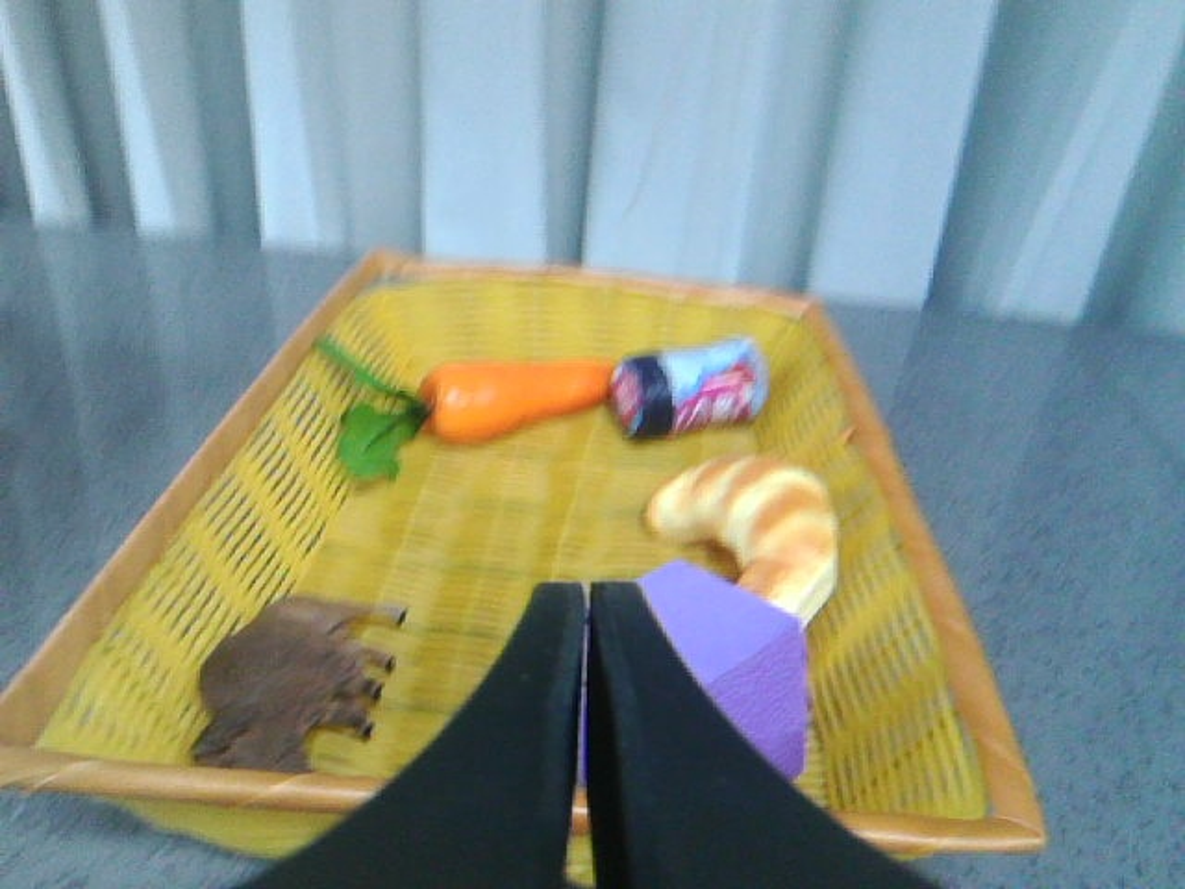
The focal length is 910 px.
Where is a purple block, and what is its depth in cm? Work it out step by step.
Location: (737, 643)
Endpoints: (678, 562), (806, 725)
Size in the image = sqrt((806 - 678)^2 + (725 - 562)^2) = 207 px
Physical size: about 6.9 cm
Depth = focal length * physical size / size in the image = 910 * 6.9 / 207 = 30.3 cm
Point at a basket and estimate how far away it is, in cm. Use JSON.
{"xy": [915, 760], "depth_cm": 28.9}
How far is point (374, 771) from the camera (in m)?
0.31
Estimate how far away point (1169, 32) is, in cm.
60.2
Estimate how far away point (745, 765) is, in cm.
7.0
